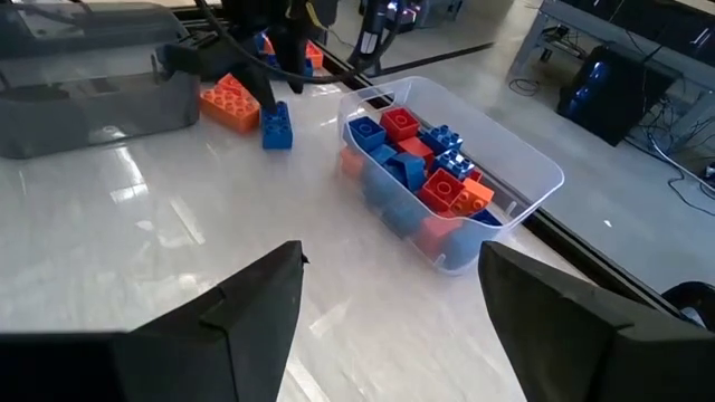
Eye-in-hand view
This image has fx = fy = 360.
what depth is pixel [193, 21] at
Answer: 55.5 cm
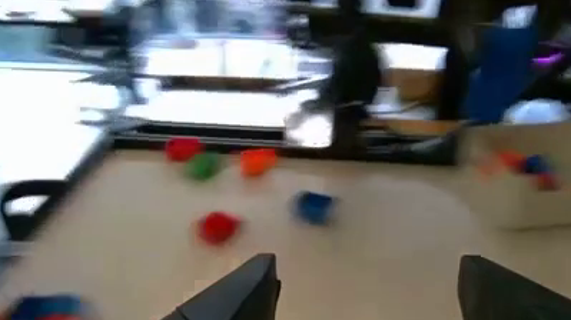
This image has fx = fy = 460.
what depth is pixel [119, 203] at
Answer: 60.1 cm
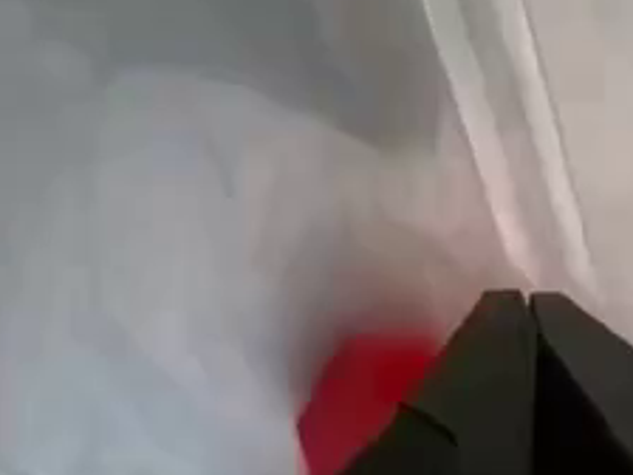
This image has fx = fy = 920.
what depth is pixel [527, 97] at
Answer: 11.9 cm
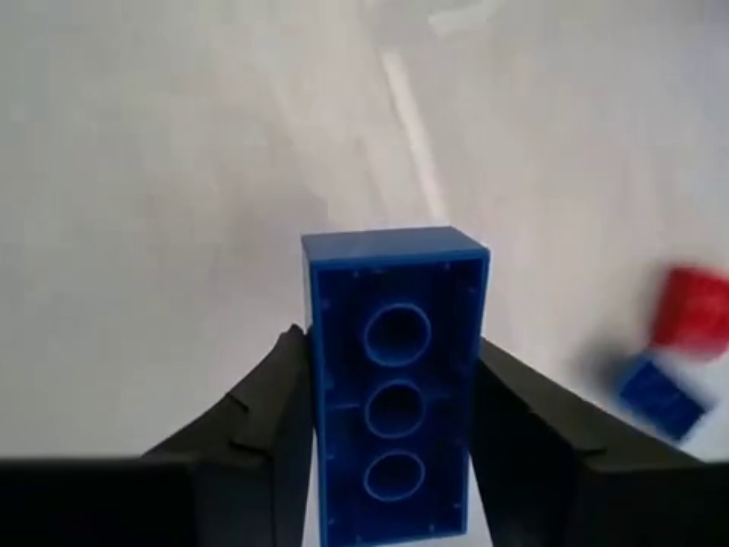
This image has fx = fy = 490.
what depth is pixel [697, 55] at
Answer: 26.1 cm
